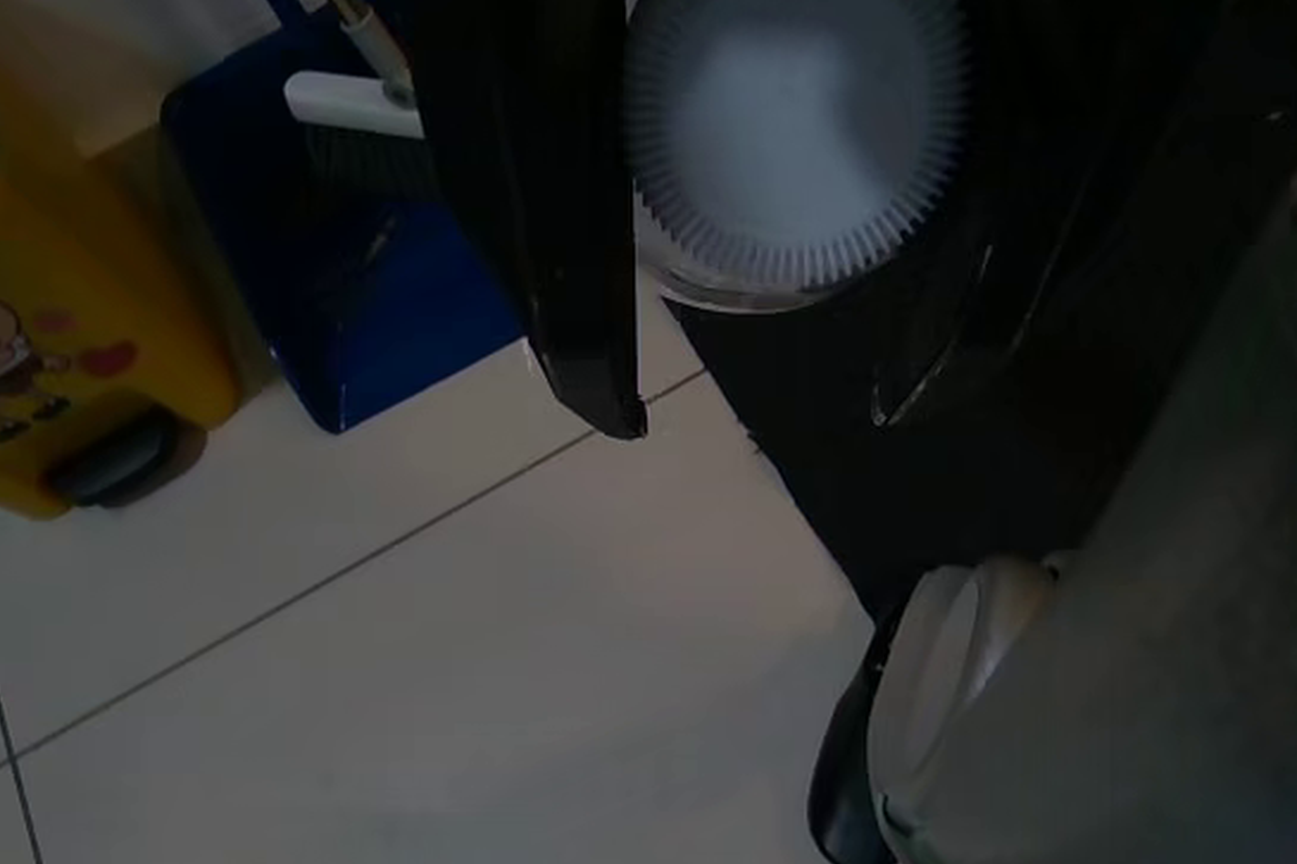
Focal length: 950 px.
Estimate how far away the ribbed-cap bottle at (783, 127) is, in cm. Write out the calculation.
True span ≈ 2.8 cm
Edge pixels: (624, 127), (962, 127)
Apparent span = 962 - 624 = 338 px
Depth = focal length · true span / apparent span = 950 · 2.8 / 338 = 7.9 cm
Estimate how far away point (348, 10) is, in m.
0.519
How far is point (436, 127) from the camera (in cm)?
7.0
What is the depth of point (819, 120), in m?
0.077
